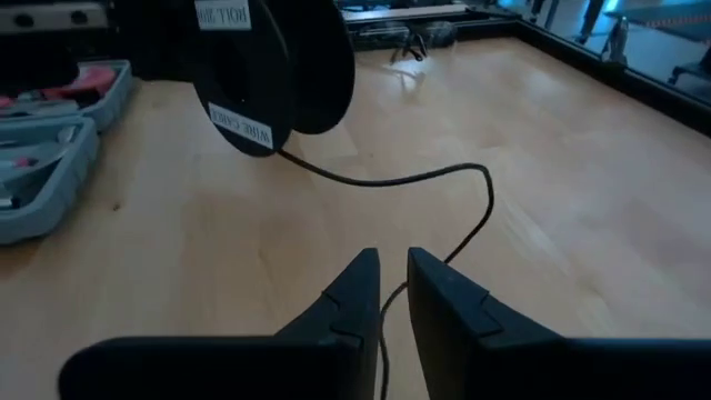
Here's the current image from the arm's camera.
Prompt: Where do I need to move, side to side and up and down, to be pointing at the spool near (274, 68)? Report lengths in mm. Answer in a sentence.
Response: To aim the arm at the spool near (274, 68), jog it 40 mm left and 55 mm up.

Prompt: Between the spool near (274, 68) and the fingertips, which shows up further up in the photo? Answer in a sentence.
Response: The spool near (274, 68) is further up in the photo.

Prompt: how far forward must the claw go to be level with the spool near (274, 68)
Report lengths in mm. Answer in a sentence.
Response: The gripper's remaining advance to be level with the spool near (274, 68) is 33 mm.

